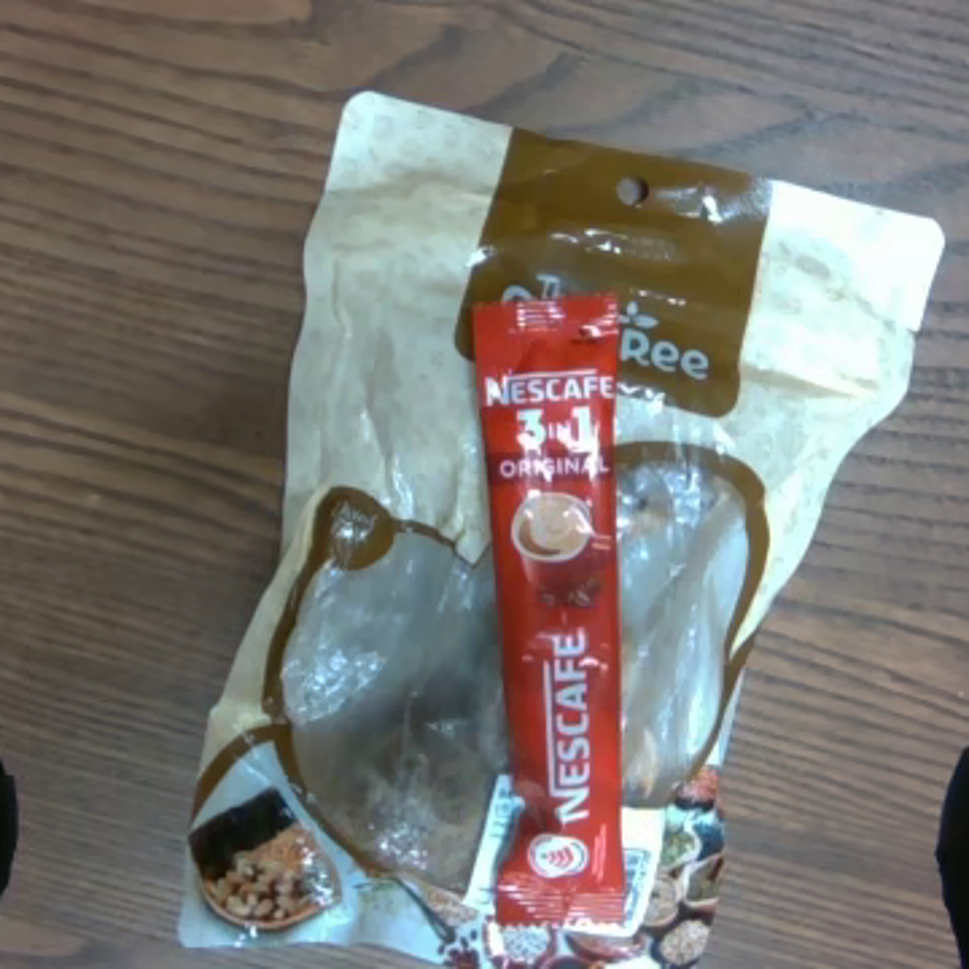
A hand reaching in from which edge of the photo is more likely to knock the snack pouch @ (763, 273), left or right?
right
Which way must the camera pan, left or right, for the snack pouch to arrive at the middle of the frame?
right
